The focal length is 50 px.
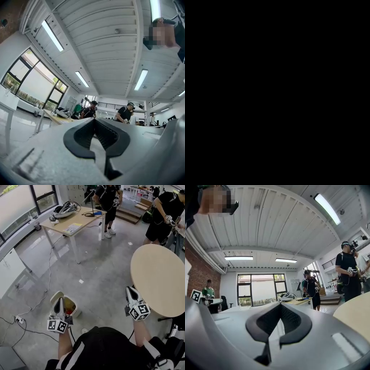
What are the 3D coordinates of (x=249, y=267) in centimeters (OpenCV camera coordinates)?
(-182.4, -65.7, 332.1)

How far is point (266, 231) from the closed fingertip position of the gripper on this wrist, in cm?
197.5

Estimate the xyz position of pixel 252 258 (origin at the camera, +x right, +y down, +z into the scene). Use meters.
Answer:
(-1.032, -0.754, 2.029)

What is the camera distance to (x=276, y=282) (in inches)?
161.71

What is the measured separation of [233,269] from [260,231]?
9.612ft

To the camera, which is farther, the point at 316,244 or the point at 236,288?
the point at 236,288

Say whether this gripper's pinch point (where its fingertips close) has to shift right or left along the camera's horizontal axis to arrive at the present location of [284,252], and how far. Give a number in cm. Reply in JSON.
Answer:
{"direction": "right", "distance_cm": 30.4}

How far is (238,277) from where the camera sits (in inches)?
130.78

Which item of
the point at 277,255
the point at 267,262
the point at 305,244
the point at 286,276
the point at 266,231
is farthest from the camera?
the point at 286,276

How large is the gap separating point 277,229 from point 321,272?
7025mm

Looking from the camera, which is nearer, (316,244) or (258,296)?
(316,244)

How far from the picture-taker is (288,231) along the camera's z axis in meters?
1.411

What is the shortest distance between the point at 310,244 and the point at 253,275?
12.719ft

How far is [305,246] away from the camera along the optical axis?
2122 mm

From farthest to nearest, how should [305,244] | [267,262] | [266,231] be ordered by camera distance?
[267,262] → [305,244] → [266,231]

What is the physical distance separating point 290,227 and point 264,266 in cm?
274.2

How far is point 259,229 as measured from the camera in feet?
4.130

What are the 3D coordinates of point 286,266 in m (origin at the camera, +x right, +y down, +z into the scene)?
(0.700, -0.816, 4.053)

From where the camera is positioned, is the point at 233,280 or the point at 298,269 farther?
the point at 298,269

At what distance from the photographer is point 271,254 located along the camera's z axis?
2505 mm

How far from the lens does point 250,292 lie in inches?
131.02

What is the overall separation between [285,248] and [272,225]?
1.160 meters

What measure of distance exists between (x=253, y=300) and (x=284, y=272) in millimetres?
3026

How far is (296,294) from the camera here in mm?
3497

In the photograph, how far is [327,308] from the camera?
1.546 metres

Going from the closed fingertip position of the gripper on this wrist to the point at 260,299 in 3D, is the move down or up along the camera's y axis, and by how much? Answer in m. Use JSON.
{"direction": "down", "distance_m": 1.388}

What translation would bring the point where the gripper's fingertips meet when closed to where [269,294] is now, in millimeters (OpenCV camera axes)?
(-572, 1118, 3589)
